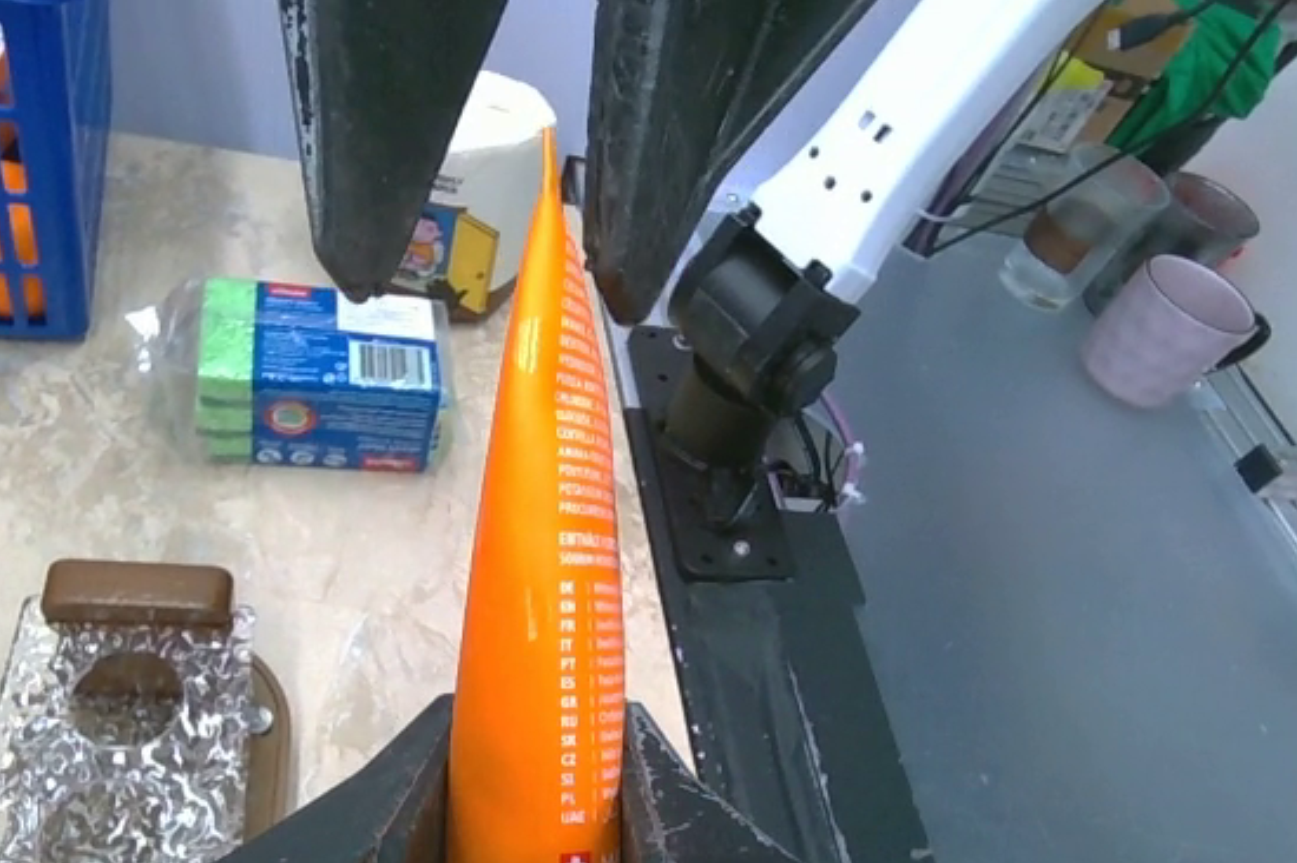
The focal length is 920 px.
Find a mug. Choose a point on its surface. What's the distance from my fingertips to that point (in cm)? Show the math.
Where the fingertips would meet: pixel (539, 720), depth ~ 14.8 cm
Mug: pixel (1180, 324), depth ~ 67.8 cm
Forward = object depth - fingertip depth = 67.8 - 14.8 = 53.0 cm
Right of the fingertips ~ 44.8 cm
Down from the fingertips ~ -20.7 cm
Straight-line distance = sqrt(forward**2 + right**2 + down**2) = sqrt(53.0**2 + 44.8**2 + (-20.7)**2) = 72.4 cm
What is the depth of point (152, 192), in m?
0.58
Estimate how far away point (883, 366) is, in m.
0.67
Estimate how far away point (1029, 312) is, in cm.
77.3
